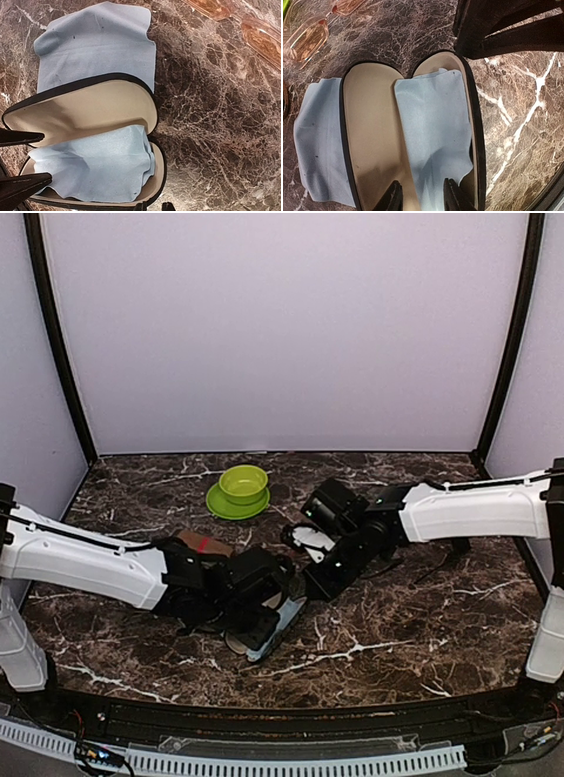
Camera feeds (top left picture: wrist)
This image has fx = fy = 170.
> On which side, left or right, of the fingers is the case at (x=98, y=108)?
Left
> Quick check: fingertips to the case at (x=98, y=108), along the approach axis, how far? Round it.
0.06 metres
